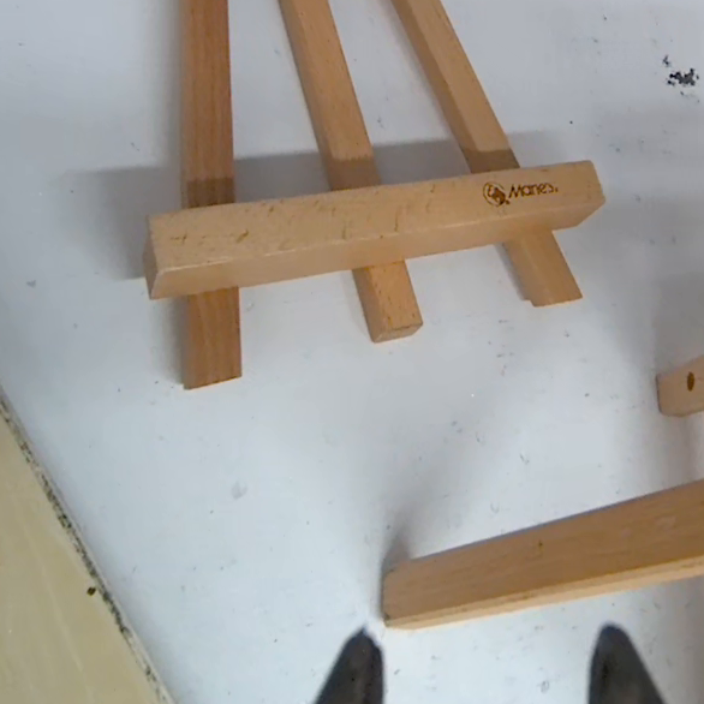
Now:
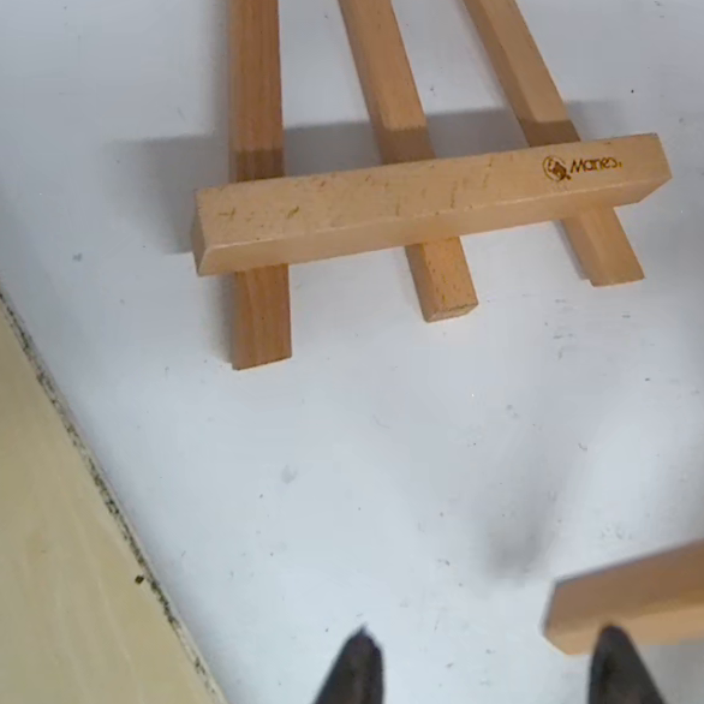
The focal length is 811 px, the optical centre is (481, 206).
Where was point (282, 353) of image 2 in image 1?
[232, 373]
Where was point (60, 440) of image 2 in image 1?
[14, 457]
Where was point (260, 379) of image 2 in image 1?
[210, 398]
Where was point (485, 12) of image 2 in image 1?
[429, 48]
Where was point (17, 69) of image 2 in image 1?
out of view
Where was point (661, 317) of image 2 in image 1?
[599, 335]
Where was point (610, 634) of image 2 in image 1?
on the gripper
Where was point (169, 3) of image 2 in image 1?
[123, 39]
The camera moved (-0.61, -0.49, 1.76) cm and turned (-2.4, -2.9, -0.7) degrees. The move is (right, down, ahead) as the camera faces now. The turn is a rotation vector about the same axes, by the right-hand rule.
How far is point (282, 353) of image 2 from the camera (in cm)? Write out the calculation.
In image 1: (232, 373)
Lens distortion: small, but non-square pixels can throw off triangulation
Estimated depth ≈ 28.2 cm
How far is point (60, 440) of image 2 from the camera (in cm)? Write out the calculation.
In image 1: (14, 457)
Lens distortion: small, but non-square pixels can throw off triangulation
Estimated depth ≈ 23.7 cm
